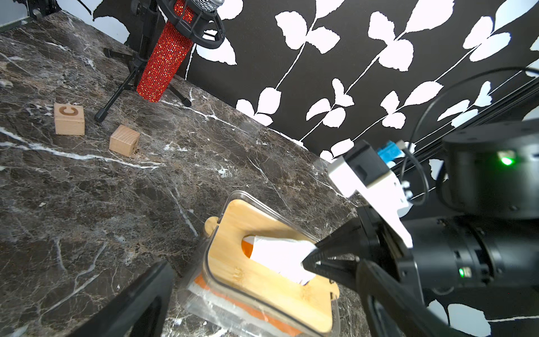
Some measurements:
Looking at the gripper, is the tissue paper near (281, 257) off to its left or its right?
right
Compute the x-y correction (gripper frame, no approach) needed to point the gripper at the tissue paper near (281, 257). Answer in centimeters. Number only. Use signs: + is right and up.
2.0, -11.1
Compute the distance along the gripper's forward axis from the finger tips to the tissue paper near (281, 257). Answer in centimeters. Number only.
9.4
